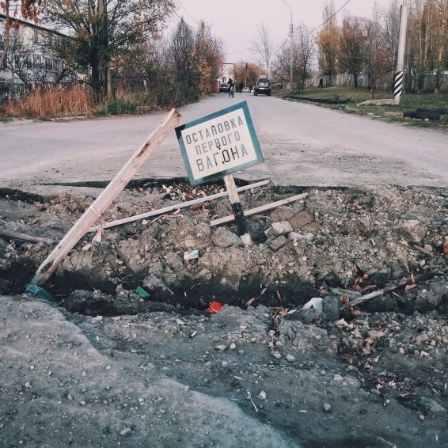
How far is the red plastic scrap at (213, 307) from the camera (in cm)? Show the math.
Opposite edges: (205, 309), (222, 309)
True size ≈ 11.6 cm
Size in the image = 222 − 205 = 17 px
Focal length ≈ 480 px
Distance from the camera = focal length × true size / size in the image = 480 × 11.6 / 17 = 327.5 cm
